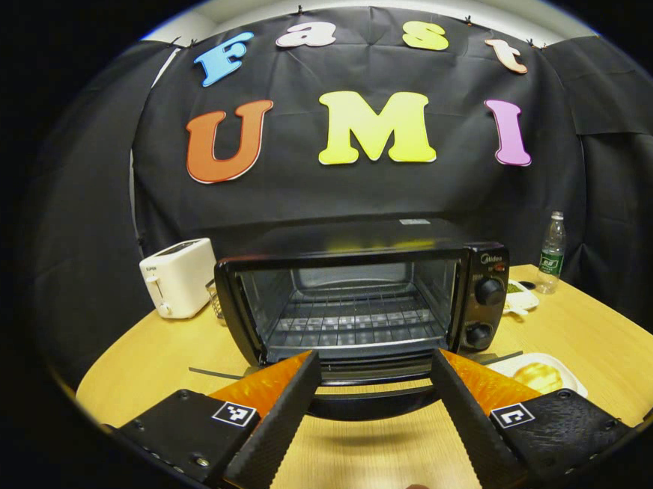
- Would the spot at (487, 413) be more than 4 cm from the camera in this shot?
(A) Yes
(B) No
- A
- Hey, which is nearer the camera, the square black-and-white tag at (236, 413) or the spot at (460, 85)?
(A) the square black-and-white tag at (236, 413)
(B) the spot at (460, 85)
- A
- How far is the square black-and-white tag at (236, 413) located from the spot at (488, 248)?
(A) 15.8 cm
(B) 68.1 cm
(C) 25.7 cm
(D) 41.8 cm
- C
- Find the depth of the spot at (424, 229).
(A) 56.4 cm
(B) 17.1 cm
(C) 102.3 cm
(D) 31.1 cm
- D
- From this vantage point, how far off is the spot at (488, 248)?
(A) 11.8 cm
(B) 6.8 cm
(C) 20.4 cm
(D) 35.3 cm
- C
